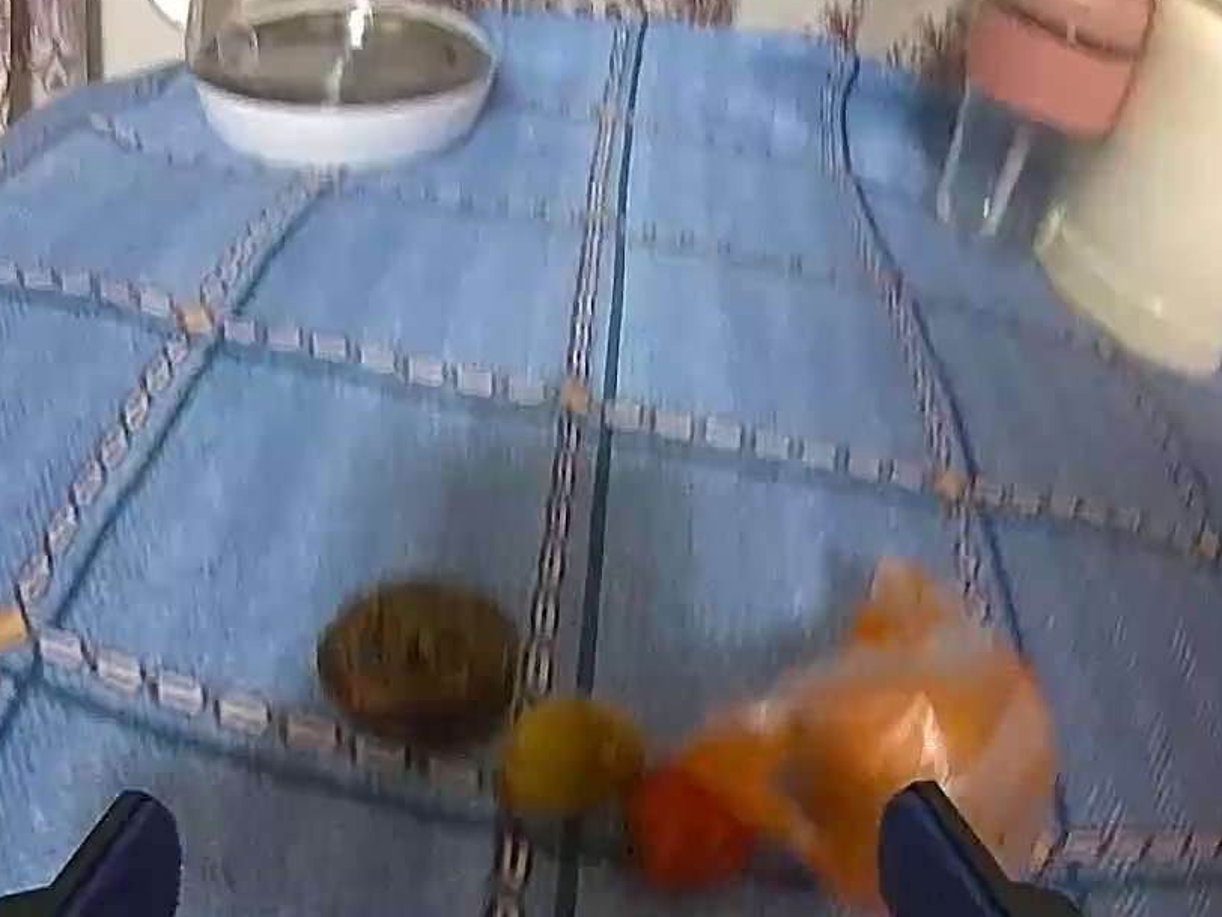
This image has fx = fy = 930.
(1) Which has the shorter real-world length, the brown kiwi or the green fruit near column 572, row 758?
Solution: the green fruit
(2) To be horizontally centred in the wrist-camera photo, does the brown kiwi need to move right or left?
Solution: right
